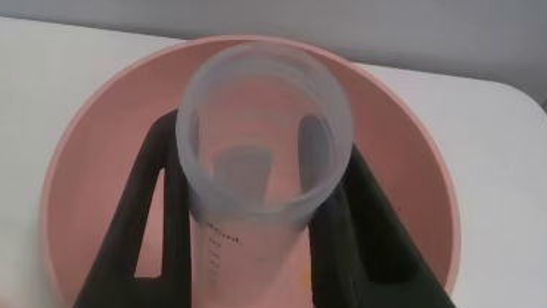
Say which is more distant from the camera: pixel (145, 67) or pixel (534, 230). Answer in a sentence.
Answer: That would be pixel (534, 230).
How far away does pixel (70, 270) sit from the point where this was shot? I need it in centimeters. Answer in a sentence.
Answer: I'd say 16.2 cm.
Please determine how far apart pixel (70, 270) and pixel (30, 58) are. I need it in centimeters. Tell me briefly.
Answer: ~17.9 cm
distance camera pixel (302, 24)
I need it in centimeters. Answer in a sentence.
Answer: The depth is 28.8 cm.
